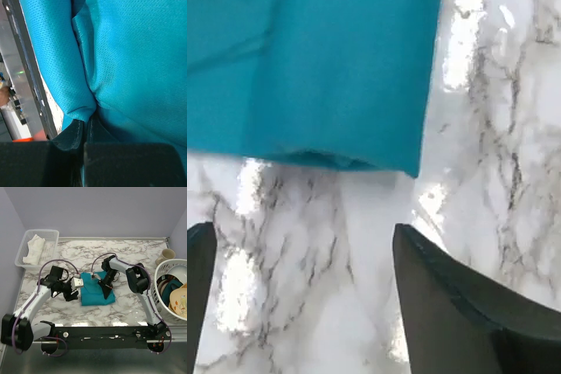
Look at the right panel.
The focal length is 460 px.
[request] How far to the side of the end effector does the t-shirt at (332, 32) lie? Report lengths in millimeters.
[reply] Right by 11 mm
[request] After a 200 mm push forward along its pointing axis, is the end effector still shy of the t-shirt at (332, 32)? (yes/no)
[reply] No
